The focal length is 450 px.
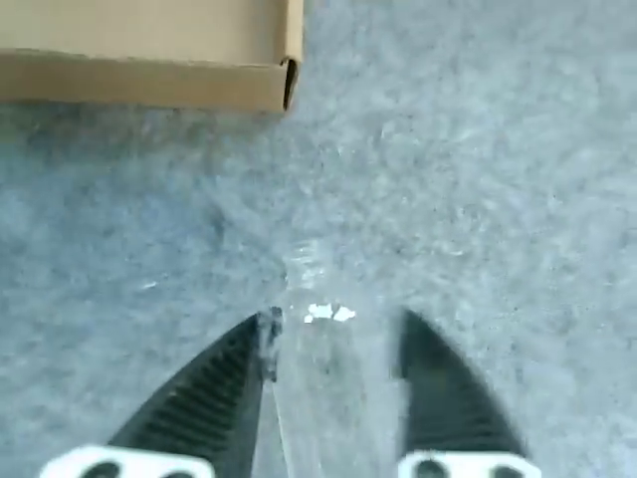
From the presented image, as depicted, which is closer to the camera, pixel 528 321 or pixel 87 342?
pixel 87 342

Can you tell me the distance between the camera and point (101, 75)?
163mm

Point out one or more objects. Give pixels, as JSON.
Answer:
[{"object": "clear bottle", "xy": [322, 384]}]

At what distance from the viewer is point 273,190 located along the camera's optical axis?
0.191 metres

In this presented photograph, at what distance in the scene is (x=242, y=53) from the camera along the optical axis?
0.655 feet

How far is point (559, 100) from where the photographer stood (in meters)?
0.220

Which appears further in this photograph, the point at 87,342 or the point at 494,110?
the point at 494,110

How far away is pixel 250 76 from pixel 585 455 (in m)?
0.206

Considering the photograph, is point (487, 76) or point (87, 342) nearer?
point (87, 342)

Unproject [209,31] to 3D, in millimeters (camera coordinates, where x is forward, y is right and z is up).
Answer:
(199, -53, 92)

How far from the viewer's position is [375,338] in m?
0.186

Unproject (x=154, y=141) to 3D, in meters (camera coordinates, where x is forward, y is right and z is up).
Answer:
(0.189, -0.073, 0.041)

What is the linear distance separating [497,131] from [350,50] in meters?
0.078

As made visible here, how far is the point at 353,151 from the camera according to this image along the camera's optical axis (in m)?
0.200

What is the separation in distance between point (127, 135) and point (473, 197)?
15.2 cm

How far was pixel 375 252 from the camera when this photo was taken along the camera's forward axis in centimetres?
19.3

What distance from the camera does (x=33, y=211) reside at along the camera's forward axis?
6.94 inches

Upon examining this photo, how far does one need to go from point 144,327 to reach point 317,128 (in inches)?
4.29
